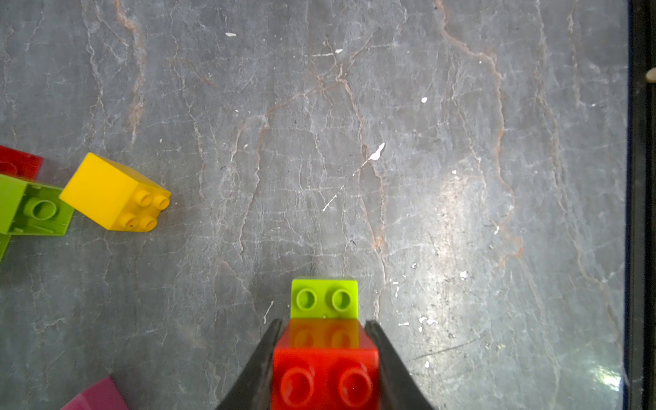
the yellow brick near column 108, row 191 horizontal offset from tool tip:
13.4 cm to the left
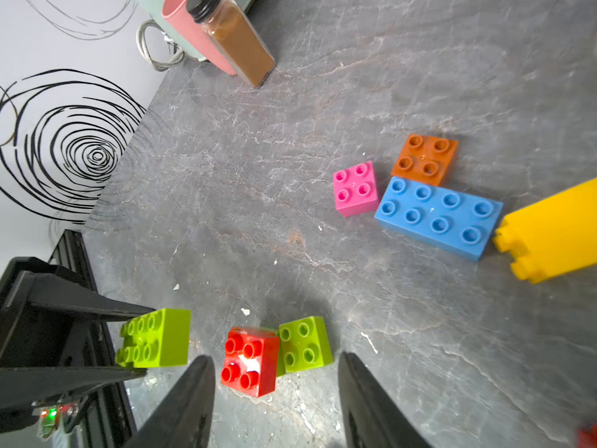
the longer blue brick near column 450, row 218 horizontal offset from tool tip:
10.6 cm to the right
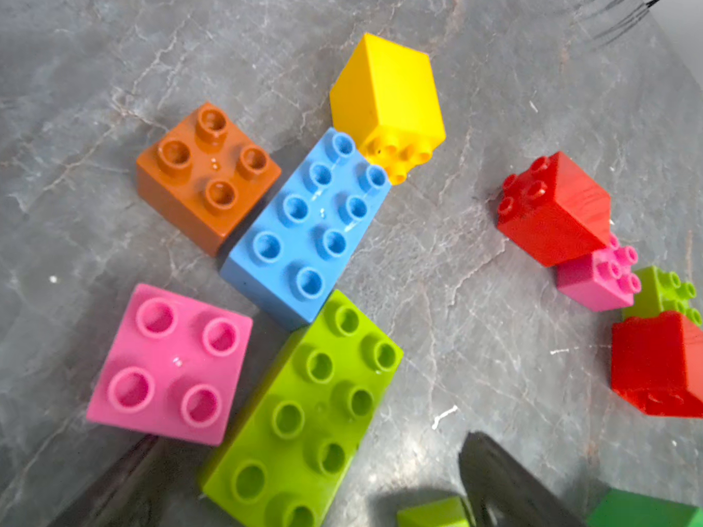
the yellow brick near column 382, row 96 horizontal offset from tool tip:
2.5 cm to the right
